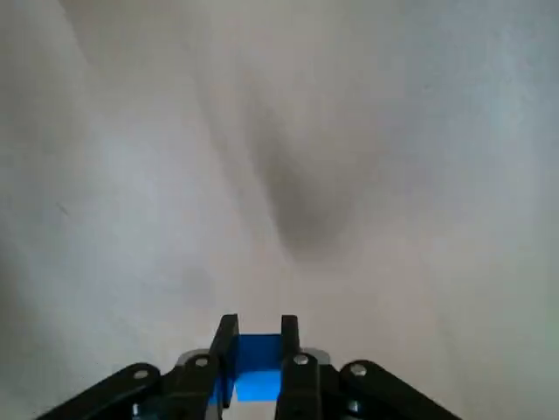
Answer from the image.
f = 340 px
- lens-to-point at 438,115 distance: 0.186 metres
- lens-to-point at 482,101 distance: 0.185 metres
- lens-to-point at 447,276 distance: 0.219 metres
